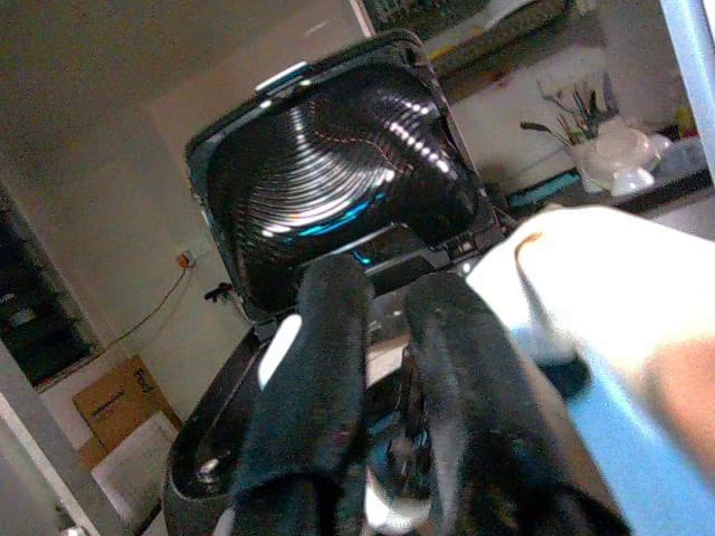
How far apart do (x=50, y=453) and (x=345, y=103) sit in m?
0.576

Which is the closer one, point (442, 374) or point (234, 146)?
point (442, 374)

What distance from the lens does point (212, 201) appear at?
30.42 inches

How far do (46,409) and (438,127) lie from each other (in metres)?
0.597

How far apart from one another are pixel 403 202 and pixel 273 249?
230 millimetres

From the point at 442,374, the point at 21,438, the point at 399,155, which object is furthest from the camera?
the point at 399,155

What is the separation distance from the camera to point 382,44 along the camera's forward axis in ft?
2.230

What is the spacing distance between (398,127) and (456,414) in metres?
0.665

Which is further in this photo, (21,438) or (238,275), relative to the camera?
(238,275)

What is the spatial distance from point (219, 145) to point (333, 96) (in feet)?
0.702

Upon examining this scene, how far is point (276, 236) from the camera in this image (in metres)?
0.750

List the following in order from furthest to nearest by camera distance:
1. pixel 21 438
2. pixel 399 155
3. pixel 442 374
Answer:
1. pixel 399 155
2. pixel 21 438
3. pixel 442 374

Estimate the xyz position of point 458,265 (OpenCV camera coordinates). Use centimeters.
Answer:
(15.7, 0.3, 70.9)

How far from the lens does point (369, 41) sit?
68.4 cm

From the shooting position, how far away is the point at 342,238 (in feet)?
2.399

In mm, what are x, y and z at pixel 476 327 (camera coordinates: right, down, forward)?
(19, 10, 72)

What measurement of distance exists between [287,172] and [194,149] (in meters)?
0.178

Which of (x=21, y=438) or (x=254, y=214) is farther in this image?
(x=254, y=214)

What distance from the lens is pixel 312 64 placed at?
0.704 m

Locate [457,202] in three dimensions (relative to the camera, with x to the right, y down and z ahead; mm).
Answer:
(151, -92, 689)

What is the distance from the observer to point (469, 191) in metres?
0.688

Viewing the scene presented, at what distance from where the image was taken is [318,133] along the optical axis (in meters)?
0.718

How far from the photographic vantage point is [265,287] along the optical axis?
0.775 m
